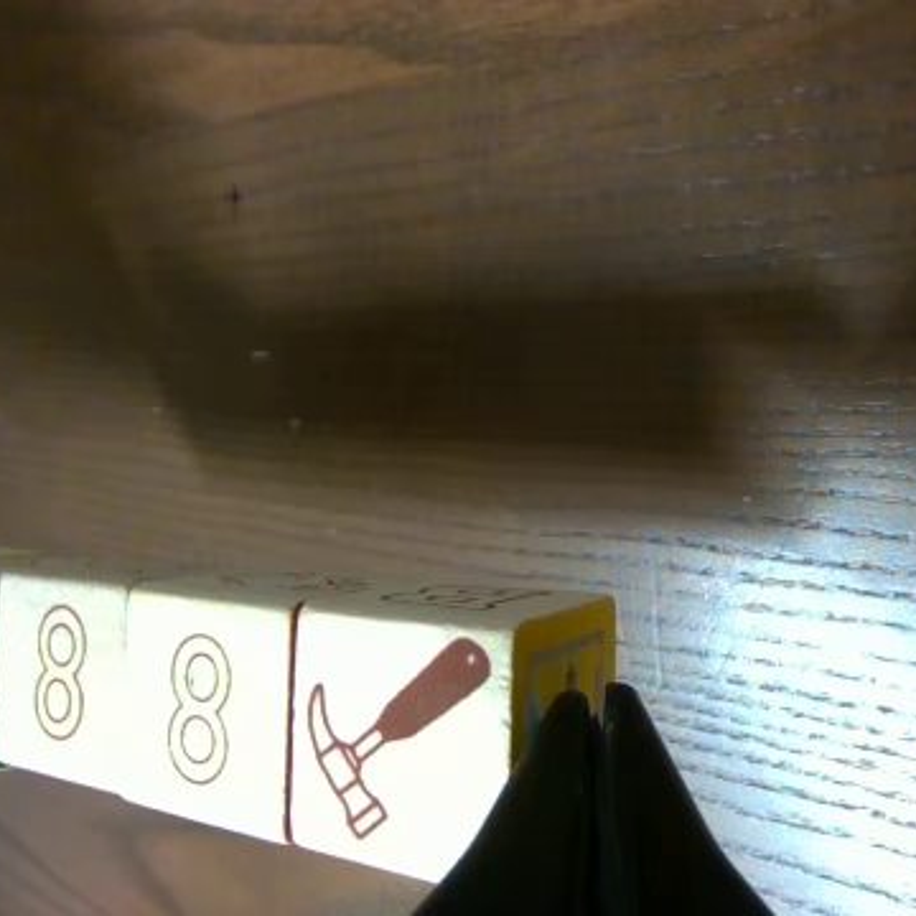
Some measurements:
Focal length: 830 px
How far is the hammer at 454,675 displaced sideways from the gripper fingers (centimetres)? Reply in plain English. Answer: The off-center distance of the hammer at 454,675 from the gripper centerline is 1.3 cm left.
